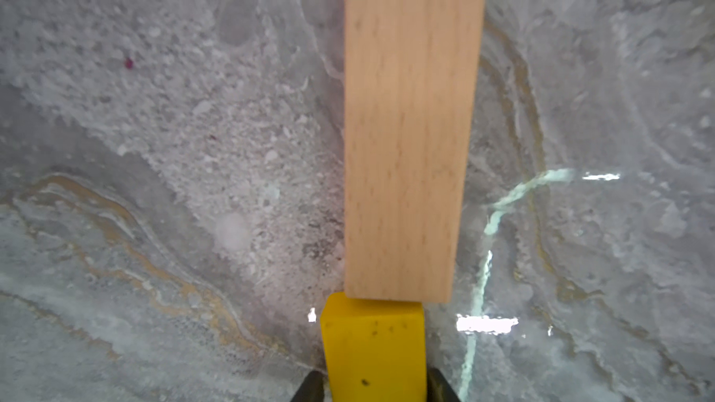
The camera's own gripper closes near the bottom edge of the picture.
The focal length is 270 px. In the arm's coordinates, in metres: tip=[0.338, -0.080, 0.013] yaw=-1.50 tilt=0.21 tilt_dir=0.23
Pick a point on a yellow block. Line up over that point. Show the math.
Yellow block: pixel (376, 367)
Where the gripper would land: (375, 381)
Gap right in the image ≈ 0.001 m
Gap up in the image ≈ 0.017 m
Image right, in the arm's axes = (cos(yaw), sin(yaw)) = (cos(-1.50), sin(-1.50)) = (0.071, -0.997)
Image up, in the arm's axes = (-sin(yaw), cos(yaw)) = (0.997, 0.071)
Move = gap right * image right + gap up * image up = 0.001 * (0.071, -0.997) + 0.017 * (0.997, 0.071) = (0.017, 0.000) m
Goal = tip + move = (0.338, -0.080) + (0.017, 0.000) = (0.355, -0.080) m
Distance to move = sqrt(0.017^2 + 0.000^2) = 0.017 m
Lined up before moving (within 0.02 m)? 0.017 < 0.02, so yes
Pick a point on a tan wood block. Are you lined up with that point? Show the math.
Tan wood block: pixel (404, 143)
Where the gripper would land: (375, 381)
Gap right in the image ≈ 0.007 m
Gap up in the image ≈ 0.077 m
Image right, in the arm's axes = (cos(yaw), sin(yaw)) = (cos(-1.50), sin(-1.50)) = (0.071, -0.997)
Image up, in the arm's axes = (-sin(yaw), cos(yaw)) = (0.997, 0.071)
Move = gap right * image right + gap up * image up = 0.007 * (0.071, -0.997) + 0.077 * (0.997, 0.071) = (0.077, -0.002) m
Goal = tip + move = (0.338, -0.080) + (0.077, -0.002) = (0.415, -0.082) m
Distance to move = sqrt(0.077^2 + (-0.002)^2) = 0.077 m
Lined up (within 0.02 m)? 0.077 >= 0.02, so no
